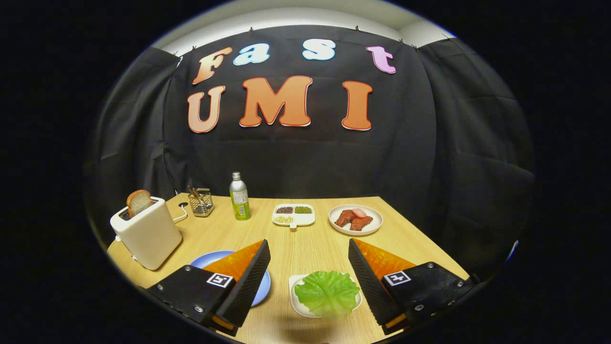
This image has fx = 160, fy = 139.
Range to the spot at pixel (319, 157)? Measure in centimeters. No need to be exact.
It's roughly 76 cm from the lens.
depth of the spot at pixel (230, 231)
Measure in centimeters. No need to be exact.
44 cm from the camera.
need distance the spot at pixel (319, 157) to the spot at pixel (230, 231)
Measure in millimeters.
Close to 542 mm.
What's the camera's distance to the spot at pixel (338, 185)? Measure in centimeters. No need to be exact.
80 cm.
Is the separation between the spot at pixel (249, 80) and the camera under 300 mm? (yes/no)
No
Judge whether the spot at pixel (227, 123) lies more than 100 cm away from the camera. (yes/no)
No
